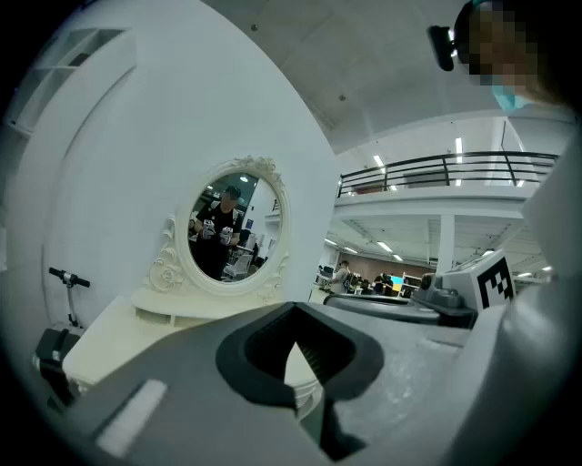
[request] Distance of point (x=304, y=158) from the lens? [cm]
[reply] about 81 cm
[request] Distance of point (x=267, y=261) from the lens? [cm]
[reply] about 74 cm
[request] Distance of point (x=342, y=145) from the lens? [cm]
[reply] about 350 cm
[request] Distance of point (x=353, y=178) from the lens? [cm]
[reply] about 327 cm
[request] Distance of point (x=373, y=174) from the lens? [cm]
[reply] about 287 cm
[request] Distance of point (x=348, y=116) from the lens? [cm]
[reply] about 308 cm
